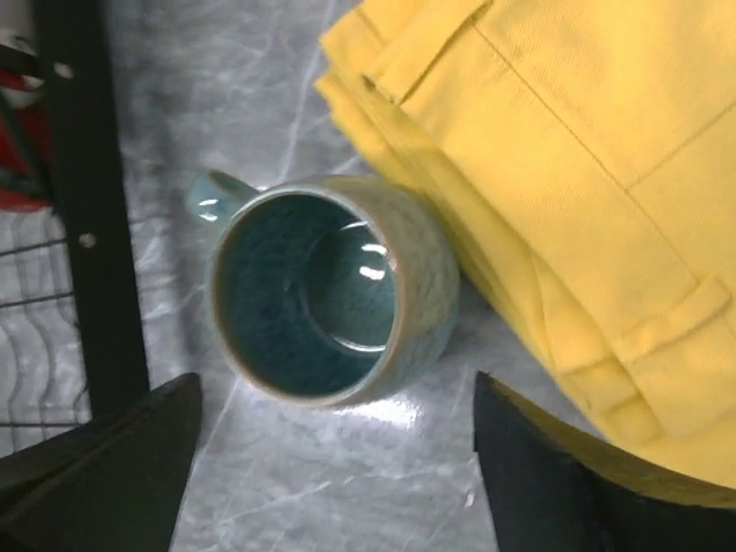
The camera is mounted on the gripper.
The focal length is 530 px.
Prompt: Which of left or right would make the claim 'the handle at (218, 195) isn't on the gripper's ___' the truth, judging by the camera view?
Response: right

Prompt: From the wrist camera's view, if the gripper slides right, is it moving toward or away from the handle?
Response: away from

